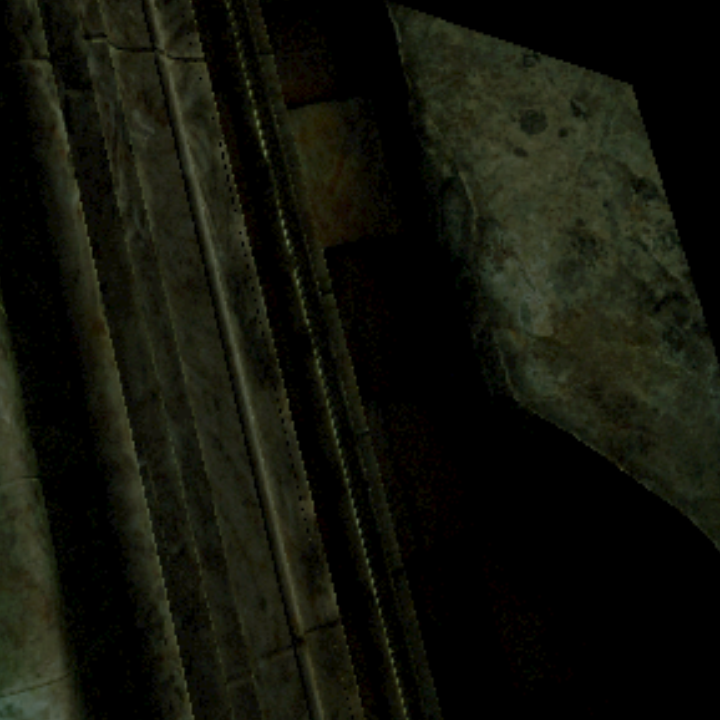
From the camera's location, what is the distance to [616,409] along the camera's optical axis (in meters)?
5.60

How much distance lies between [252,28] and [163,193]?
6.14 feet

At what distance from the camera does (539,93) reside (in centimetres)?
581

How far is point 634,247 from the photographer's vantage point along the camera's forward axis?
5.72 m

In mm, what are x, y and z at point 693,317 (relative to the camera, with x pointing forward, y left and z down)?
(5747, -2233, -282)

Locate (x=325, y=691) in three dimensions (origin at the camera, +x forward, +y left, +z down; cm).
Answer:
(164, 8, 69)

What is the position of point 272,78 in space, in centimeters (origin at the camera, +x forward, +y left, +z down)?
(330, 37, -116)

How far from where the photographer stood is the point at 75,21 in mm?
1257

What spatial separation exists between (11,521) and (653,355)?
17.4ft

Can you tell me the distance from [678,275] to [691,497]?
1499mm

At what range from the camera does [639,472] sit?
5.58 meters

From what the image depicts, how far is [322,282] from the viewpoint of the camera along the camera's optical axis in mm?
3193

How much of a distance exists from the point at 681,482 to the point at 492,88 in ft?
9.82

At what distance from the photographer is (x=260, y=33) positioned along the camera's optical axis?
10.9ft

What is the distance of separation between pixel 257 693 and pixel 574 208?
4792mm

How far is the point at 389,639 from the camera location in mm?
2916

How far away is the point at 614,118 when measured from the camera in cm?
582

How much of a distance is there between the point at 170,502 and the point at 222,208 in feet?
2.55
